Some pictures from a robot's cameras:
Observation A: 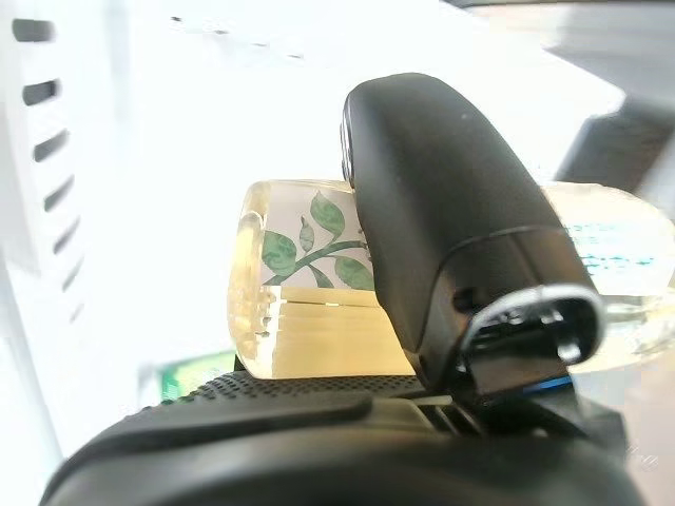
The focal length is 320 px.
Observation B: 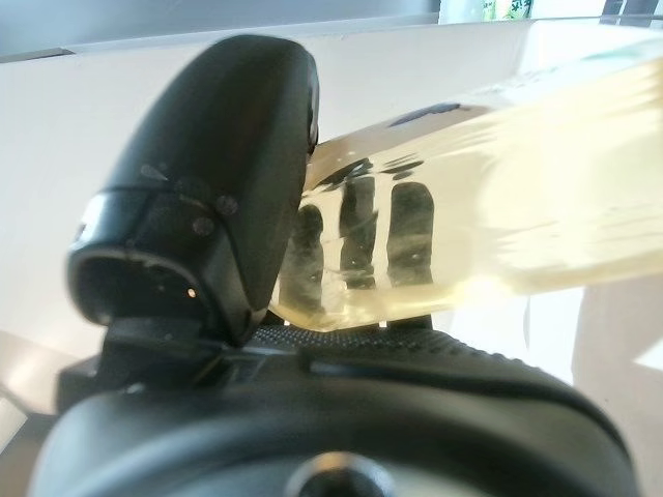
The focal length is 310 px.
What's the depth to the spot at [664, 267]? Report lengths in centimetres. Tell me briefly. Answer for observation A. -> 8.4 cm from the camera.
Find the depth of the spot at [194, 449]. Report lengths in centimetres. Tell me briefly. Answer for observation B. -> About 4.3 cm from the camera.
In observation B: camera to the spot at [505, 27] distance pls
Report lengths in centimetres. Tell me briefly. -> Approximately 20.7 cm.
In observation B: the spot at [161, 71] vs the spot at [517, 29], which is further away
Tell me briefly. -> Probably the spot at [161, 71].
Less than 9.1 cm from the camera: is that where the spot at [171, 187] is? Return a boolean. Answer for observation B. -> True
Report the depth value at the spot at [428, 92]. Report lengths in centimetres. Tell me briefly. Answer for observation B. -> About 22.8 cm.
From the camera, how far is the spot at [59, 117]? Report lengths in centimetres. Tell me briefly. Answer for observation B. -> 26.6 cm, roughly.
